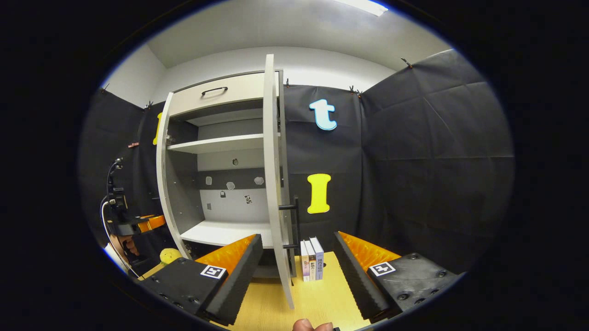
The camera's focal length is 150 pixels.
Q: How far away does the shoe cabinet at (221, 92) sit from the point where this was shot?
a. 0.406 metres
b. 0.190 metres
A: a
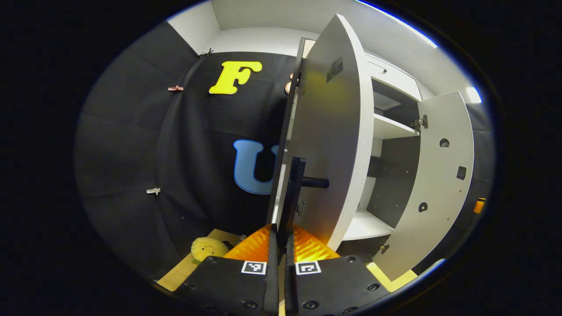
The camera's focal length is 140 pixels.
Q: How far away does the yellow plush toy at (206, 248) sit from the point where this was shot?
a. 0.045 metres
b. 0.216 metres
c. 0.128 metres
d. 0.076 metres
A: b
